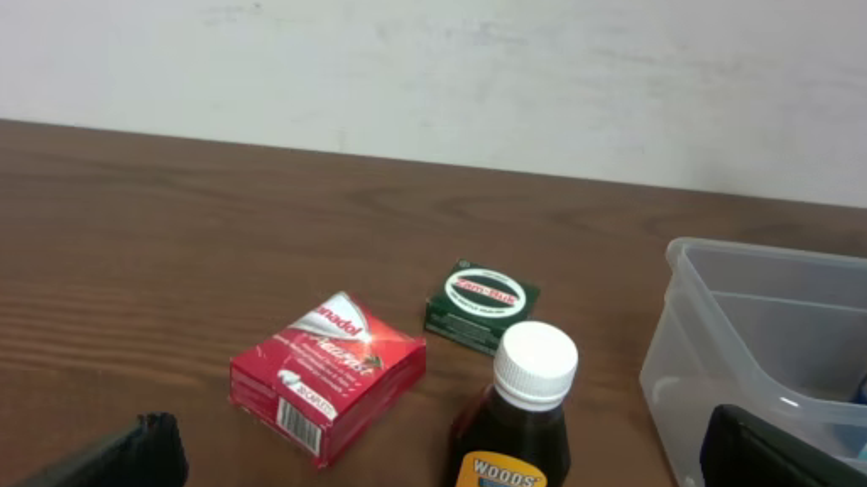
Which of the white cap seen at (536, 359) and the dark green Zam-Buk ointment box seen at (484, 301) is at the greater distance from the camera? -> the dark green Zam-Buk ointment box
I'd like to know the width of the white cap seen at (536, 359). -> 2.8 centimetres
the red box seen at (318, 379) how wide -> 8.1 centimetres
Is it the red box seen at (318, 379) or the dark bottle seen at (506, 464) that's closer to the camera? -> the dark bottle
